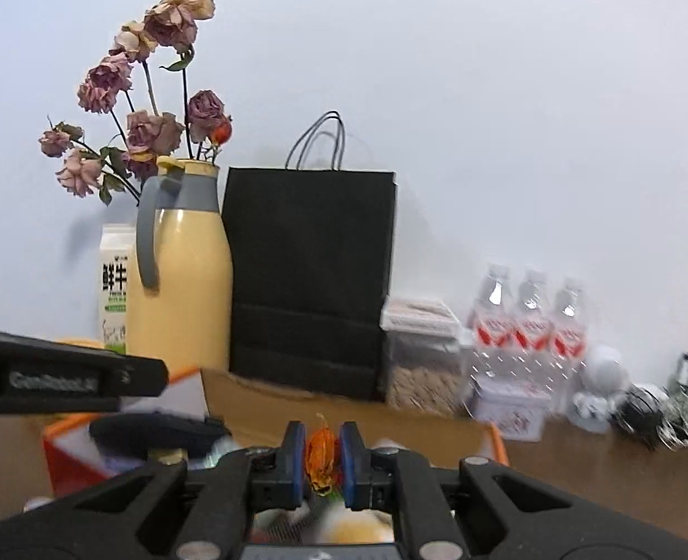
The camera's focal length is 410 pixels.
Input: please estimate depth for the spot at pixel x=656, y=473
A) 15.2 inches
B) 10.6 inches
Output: A
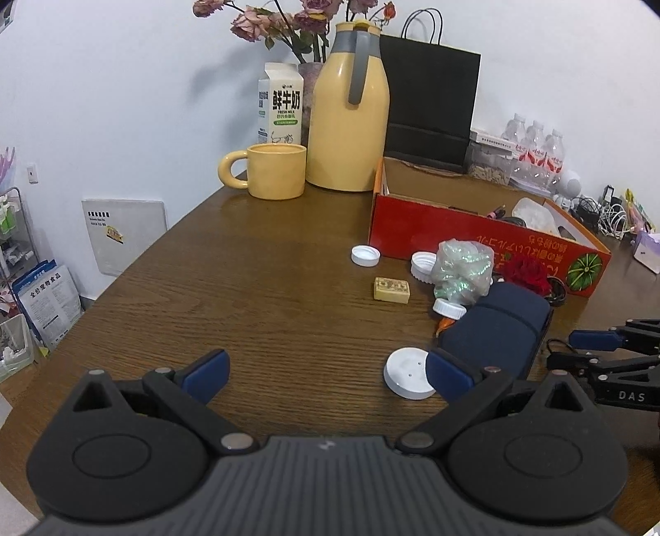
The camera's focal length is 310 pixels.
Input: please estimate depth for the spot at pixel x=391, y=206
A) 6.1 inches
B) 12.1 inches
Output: B
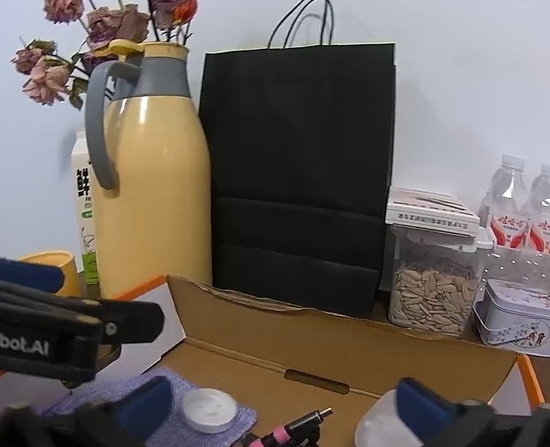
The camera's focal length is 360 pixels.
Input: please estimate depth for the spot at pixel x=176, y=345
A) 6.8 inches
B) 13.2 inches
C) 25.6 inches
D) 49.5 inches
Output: B
